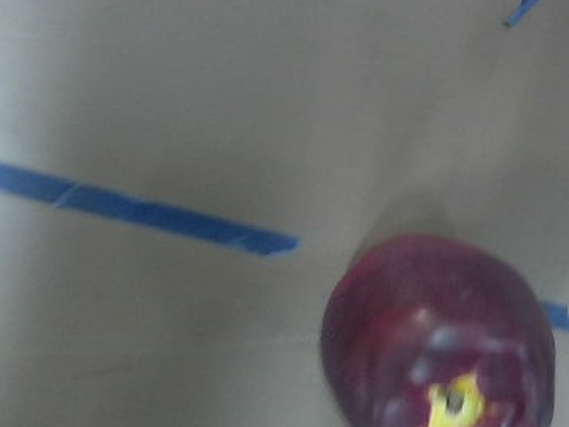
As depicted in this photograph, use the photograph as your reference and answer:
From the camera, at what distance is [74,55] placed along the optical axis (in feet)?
0.94

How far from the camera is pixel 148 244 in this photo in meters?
0.30

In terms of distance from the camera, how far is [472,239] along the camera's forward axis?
1.016 feet

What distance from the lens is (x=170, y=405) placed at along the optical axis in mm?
320

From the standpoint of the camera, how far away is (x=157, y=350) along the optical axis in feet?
1.03

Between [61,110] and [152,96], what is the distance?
0.116ft

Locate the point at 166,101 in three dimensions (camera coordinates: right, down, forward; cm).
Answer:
(-4.6, -4.4, 29.2)

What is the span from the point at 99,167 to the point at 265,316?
0.09 m

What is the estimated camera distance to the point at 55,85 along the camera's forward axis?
289 millimetres

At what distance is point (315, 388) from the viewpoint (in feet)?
1.05

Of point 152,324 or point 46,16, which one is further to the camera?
point 152,324

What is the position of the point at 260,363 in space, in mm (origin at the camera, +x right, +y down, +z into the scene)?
(-10, 65, 317)

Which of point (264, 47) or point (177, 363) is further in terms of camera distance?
point (177, 363)

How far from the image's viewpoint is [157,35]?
287 mm

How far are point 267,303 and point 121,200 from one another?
0.242ft

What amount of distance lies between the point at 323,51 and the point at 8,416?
0.20m

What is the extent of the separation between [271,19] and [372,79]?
0.151 feet

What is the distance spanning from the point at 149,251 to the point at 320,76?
10.0cm

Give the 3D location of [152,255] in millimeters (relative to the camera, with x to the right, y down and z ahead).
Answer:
(-54, 17, 304)

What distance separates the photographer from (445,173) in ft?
0.99
